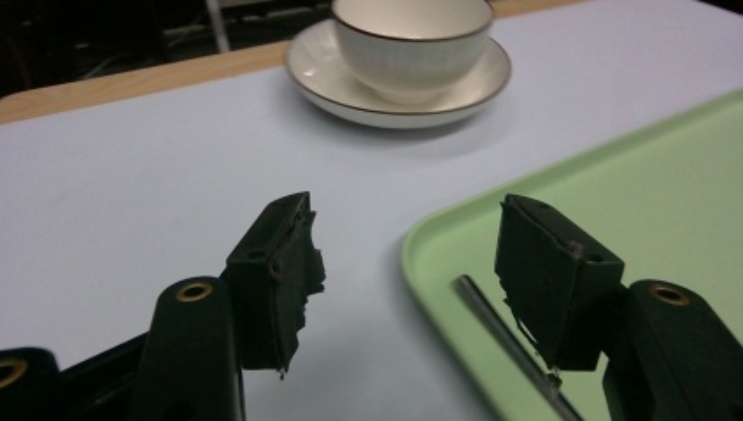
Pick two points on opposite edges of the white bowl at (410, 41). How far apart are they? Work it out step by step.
Actual span ≈ 9.6 cm
Edge pixels: (342, 51), (482, 51)
Apparent span = 482 − 342 = 140 px
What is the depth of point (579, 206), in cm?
23.4
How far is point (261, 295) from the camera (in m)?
0.07
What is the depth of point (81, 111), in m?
0.30
